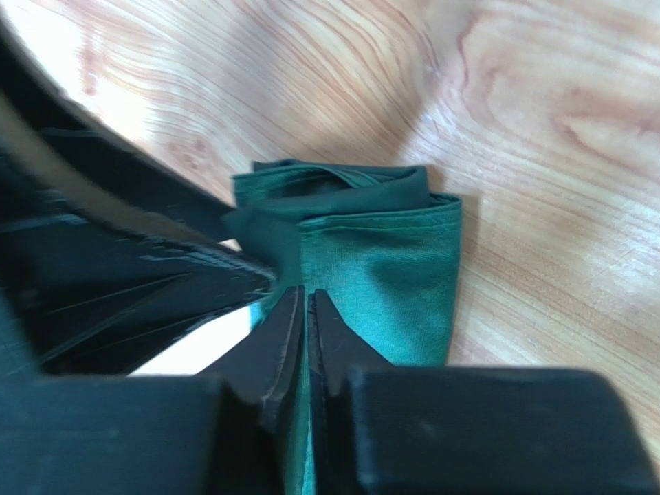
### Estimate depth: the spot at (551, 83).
about 14.4 centimetres

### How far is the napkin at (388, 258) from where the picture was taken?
about 16.8 centimetres

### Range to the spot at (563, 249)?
about 15.4 centimetres

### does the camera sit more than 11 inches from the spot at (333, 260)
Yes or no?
no

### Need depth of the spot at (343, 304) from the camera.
about 17.7 centimetres

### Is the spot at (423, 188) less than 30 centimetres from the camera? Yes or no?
yes

